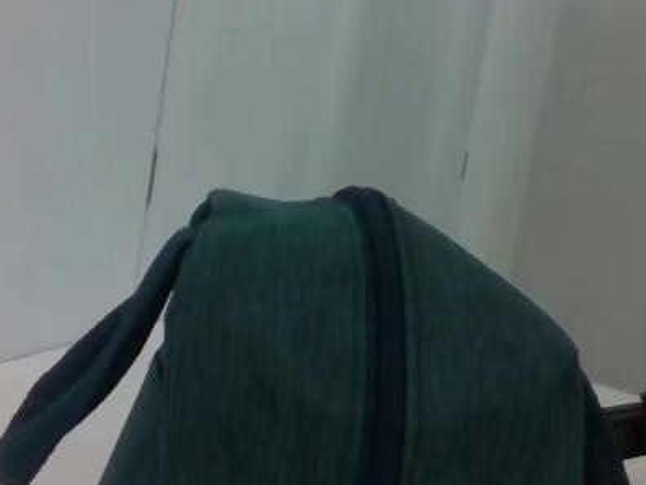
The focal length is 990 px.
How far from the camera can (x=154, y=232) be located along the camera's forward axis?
2.567 feet

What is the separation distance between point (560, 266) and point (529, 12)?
415 mm

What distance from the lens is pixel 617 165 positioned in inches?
61.21

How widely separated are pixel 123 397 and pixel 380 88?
0.532 metres

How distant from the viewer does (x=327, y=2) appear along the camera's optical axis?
920 mm

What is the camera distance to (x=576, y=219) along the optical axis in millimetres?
1578

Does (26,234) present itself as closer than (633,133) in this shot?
Yes

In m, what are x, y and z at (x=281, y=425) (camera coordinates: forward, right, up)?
(0.290, -0.012, -0.053)

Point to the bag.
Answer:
(343, 413)

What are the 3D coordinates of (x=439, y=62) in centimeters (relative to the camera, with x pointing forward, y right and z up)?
(118.5, 14.0, 21.6)

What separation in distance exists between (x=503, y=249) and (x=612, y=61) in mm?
339

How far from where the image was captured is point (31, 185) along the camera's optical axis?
0.652 metres

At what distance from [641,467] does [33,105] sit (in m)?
0.464

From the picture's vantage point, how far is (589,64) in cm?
155.8

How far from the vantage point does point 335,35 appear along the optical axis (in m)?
0.951

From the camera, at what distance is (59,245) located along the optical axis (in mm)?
690

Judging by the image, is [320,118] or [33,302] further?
[320,118]

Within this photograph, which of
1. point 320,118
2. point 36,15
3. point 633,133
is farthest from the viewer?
point 633,133
